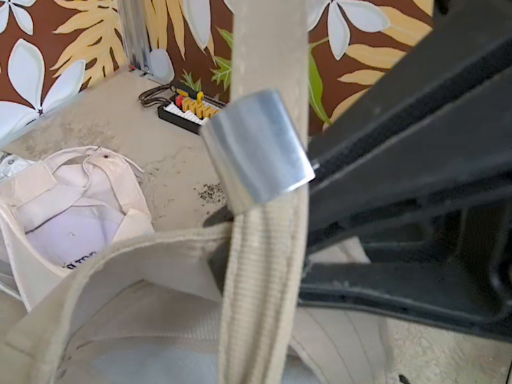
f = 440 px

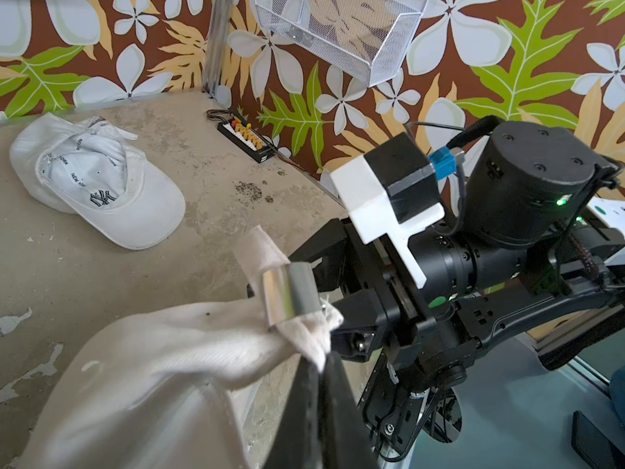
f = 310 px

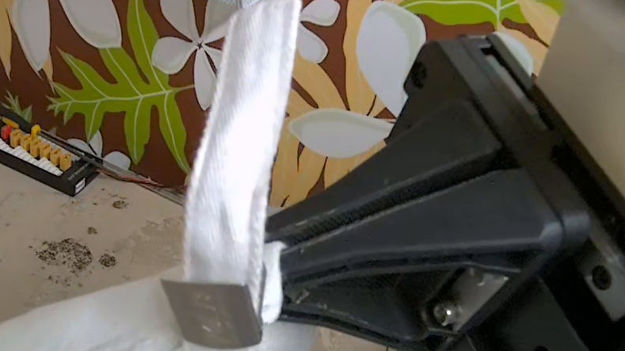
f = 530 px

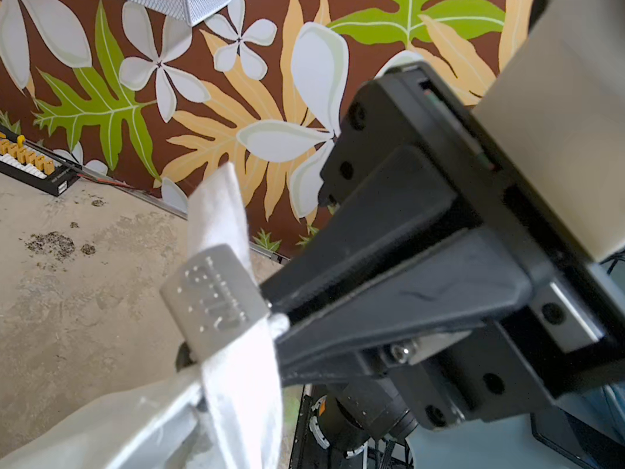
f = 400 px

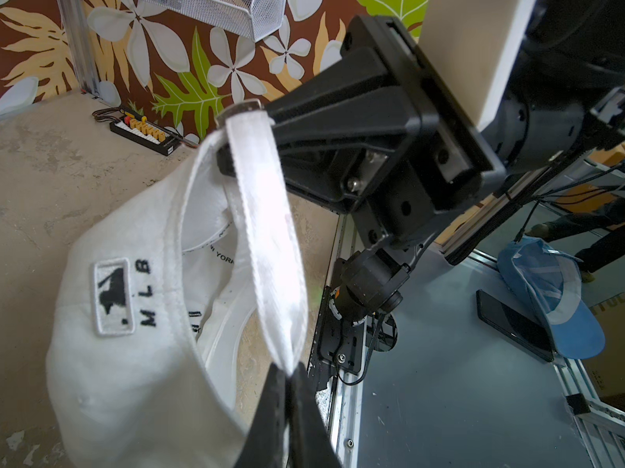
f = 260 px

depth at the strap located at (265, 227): 9 cm
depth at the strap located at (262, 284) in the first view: 9 cm
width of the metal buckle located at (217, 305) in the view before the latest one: 2 cm
